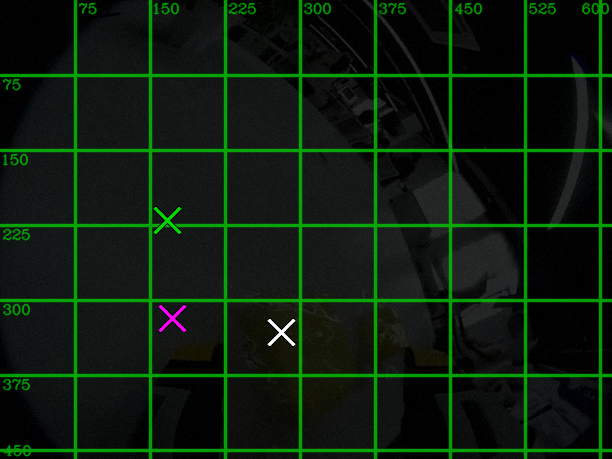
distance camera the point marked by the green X Approximately 12.7 cm.
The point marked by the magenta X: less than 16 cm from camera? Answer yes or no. Yes.
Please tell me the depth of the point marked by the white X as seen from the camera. Approximately 10.9 cm.
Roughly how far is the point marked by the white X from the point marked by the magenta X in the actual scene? Approximately 6.9 cm.
